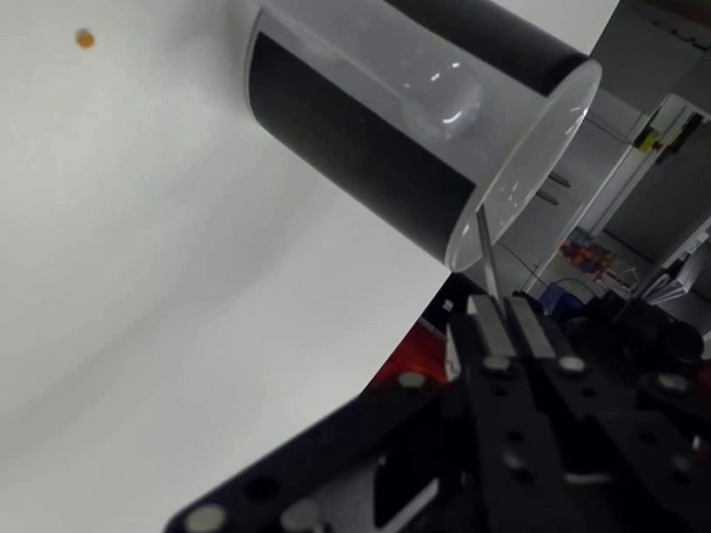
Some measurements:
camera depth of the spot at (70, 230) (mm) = 198
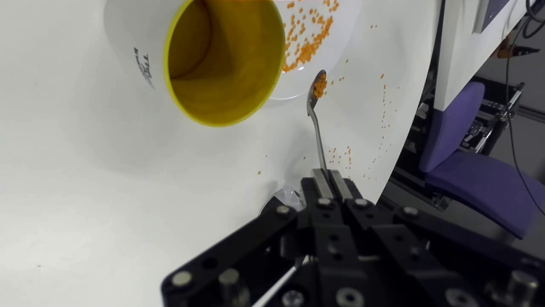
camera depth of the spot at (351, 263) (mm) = 84
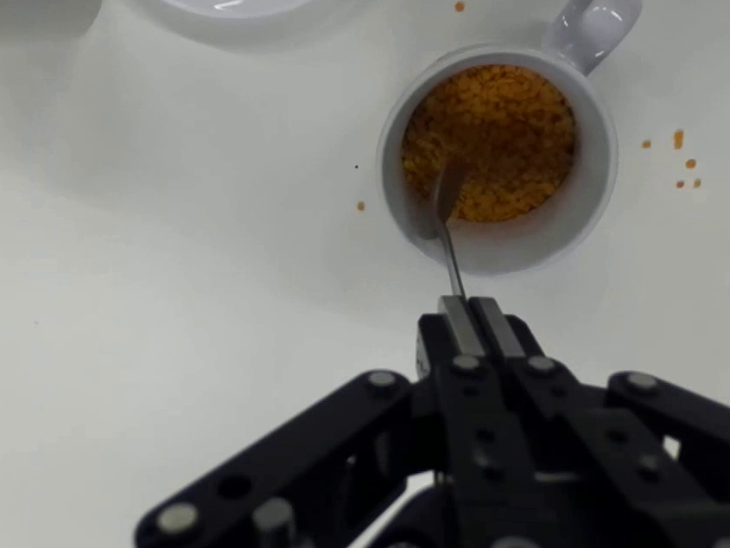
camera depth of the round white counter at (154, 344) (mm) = 396
